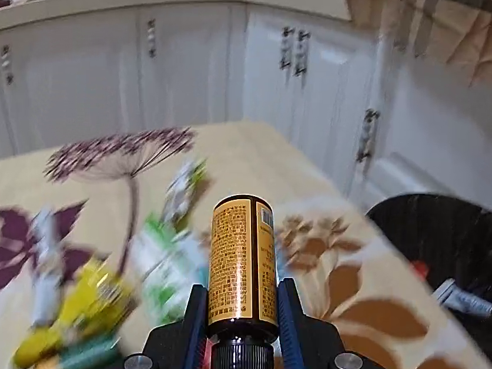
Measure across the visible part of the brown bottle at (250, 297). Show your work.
Actual size ≈ 2.2 cm
Edge pixels: (207, 297), (277, 297)
Apparent size = 277 − 207 = 70 px
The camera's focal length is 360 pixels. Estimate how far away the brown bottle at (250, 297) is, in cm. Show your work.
Depth = focal length × actual size ÷ apparent size = 360 × 2.2 ÷ 70 = 11.3 cm
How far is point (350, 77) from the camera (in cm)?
71.9
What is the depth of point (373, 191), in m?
0.741
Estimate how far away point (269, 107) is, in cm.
107.5
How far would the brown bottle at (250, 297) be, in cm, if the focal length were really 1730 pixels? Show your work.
Depth = focal length × actual size ÷ apparent size = 1730 × 2.2 ÷ 70 = 54.4 cm
